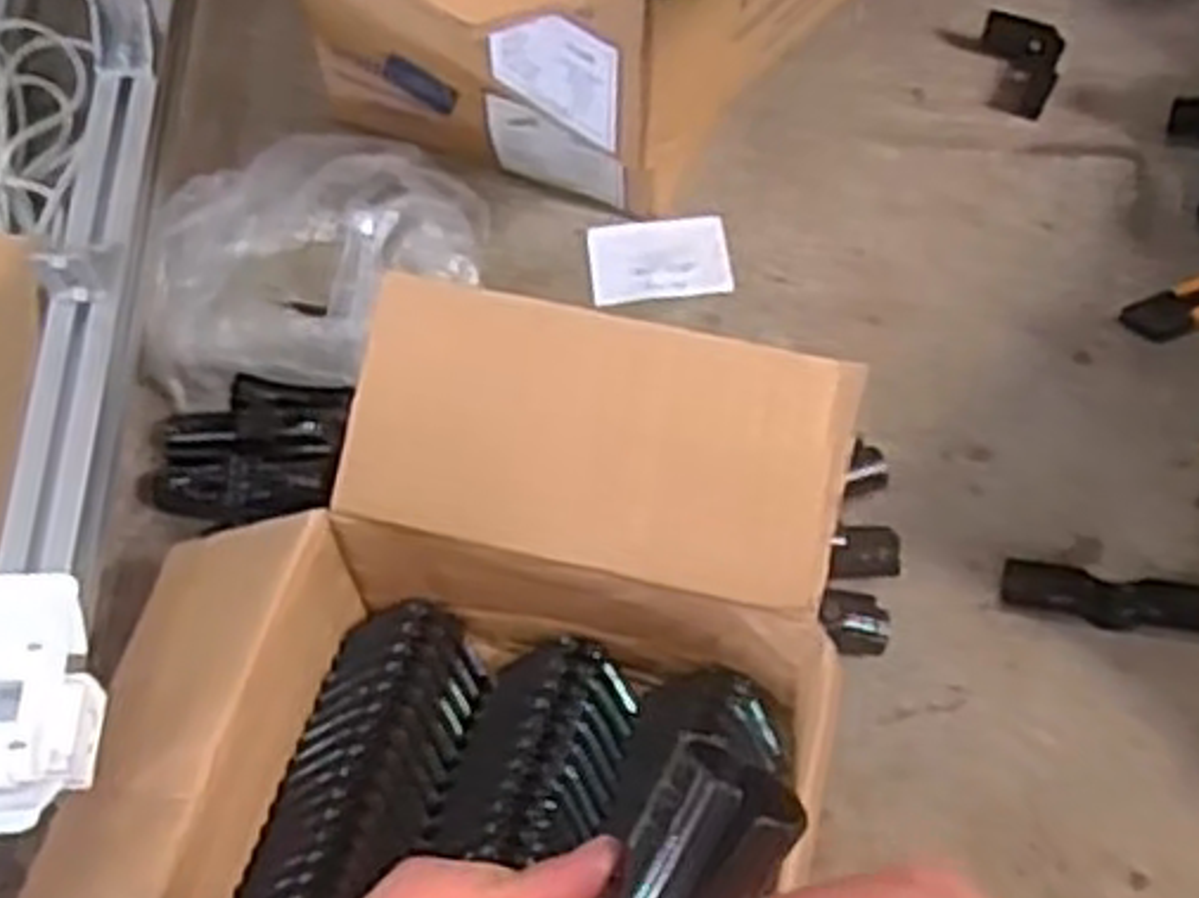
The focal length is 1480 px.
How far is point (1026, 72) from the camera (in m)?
1.060
